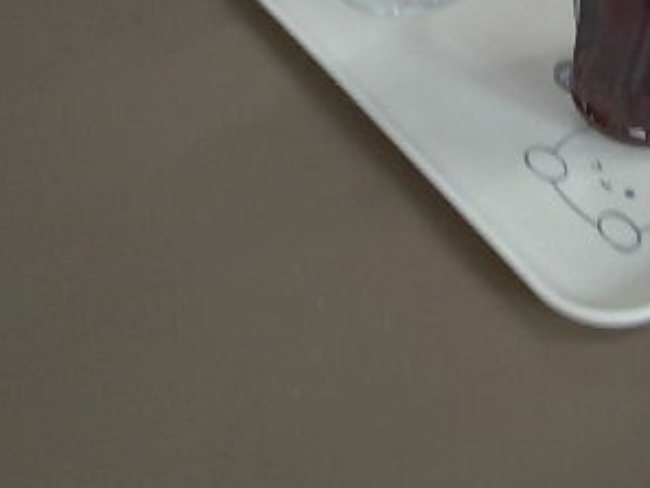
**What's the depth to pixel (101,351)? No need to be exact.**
38 centimeters.

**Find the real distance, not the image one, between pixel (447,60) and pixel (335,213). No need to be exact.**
9 centimeters.

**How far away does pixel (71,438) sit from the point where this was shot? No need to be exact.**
36 centimeters.

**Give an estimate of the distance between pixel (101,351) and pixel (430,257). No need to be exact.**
12 centimeters.

